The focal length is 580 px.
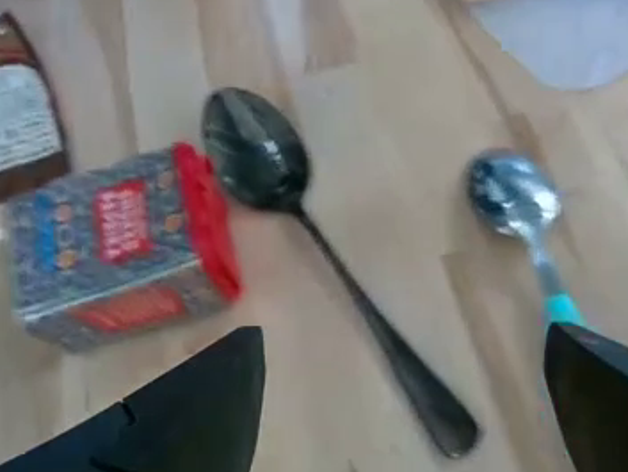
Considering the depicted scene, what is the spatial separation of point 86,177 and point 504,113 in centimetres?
20.1

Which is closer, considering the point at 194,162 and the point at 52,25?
the point at 194,162

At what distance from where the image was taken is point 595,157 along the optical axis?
0.27 m

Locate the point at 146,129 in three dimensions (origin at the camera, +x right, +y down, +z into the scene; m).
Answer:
(-0.090, -0.058, 0.326)

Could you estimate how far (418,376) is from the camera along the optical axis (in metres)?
0.23

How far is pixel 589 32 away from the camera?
307 mm

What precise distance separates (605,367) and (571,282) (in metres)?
0.18

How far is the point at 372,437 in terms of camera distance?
228 millimetres

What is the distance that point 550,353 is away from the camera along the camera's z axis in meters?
0.10

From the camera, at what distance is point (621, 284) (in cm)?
23.9

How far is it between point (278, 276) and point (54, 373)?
0.11 m

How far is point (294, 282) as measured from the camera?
0.27 metres

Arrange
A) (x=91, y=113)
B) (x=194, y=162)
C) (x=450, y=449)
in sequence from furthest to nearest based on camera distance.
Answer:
(x=91, y=113), (x=194, y=162), (x=450, y=449)

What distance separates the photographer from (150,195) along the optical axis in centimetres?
24.7

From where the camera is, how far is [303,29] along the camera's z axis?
1.128 ft

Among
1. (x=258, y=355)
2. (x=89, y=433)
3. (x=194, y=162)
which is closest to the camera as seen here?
(x=89, y=433)

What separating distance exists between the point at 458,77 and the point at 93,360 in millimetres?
229

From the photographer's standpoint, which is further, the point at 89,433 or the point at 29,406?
the point at 29,406

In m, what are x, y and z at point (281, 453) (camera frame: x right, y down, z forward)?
(-0.013, 0.087, 0.232)

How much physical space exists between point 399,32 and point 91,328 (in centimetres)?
22.4

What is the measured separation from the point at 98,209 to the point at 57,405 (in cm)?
8.8

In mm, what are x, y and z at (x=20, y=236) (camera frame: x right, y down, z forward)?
(-119, 0, 245)

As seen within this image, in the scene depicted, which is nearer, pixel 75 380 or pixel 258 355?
pixel 258 355
